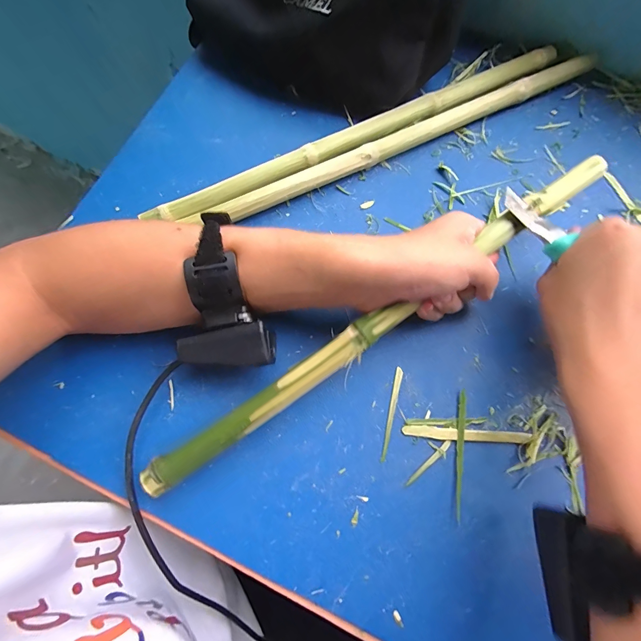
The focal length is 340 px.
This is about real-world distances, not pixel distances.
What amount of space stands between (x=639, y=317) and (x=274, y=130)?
36.1cm

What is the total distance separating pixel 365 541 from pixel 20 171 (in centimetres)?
186.0

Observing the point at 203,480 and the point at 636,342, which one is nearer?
the point at 636,342

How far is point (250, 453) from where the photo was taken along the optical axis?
0.266 m

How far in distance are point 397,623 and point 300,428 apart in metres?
0.147

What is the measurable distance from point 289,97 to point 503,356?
34.6cm

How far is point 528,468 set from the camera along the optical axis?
0.264 metres

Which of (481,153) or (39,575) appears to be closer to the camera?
(39,575)

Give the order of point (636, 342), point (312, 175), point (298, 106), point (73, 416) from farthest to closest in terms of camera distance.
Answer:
point (298, 106) → point (312, 175) → point (73, 416) → point (636, 342)

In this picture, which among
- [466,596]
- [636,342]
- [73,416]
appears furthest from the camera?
[73,416]

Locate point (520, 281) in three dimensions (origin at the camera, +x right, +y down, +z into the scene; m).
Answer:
(0.184, -0.036, 0.310)

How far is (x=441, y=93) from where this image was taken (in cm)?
35.4

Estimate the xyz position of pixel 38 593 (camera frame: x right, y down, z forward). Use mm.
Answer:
(-186, 180, 222)

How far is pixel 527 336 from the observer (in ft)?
0.960

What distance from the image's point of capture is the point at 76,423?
0.273 meters

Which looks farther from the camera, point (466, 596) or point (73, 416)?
point (73, 416)

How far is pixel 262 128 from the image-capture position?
0.371 meters

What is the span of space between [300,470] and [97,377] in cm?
18.6

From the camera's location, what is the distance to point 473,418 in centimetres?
27.3

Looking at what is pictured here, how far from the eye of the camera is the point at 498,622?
0.233 m

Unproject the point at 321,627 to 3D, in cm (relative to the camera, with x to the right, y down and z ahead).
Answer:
(0.1, 41.3, 45.3)

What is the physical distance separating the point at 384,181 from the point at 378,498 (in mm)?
293

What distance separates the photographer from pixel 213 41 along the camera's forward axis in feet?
1.241
